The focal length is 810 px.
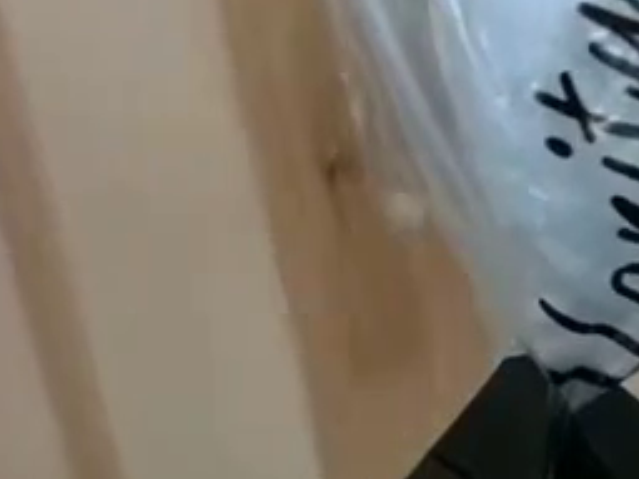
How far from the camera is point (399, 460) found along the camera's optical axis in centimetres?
15.3

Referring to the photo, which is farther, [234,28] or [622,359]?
[234,28]

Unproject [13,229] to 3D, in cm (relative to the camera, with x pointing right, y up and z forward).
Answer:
(-5.0, 0.2, 14.9)

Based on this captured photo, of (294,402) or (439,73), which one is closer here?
(439,73)

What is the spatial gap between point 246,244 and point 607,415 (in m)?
0.08

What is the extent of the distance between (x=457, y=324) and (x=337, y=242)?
27 millimetres

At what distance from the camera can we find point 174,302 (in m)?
0.15

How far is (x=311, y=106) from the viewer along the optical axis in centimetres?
14.3

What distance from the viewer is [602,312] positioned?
0.08 metres

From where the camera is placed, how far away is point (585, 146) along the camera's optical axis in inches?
3.09

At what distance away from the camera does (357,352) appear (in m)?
0.15

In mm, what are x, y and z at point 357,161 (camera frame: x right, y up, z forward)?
(7, 14, 144)

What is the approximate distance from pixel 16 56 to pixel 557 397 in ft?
0.34

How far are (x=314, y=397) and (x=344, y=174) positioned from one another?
4.1 centimetres

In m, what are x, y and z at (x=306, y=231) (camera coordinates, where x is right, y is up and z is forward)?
(-0.002, 0.001, 0.146)

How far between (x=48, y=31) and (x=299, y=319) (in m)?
0.06

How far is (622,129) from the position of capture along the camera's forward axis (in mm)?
77

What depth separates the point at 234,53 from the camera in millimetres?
142

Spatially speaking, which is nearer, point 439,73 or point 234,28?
point 439,73

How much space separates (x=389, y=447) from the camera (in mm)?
153
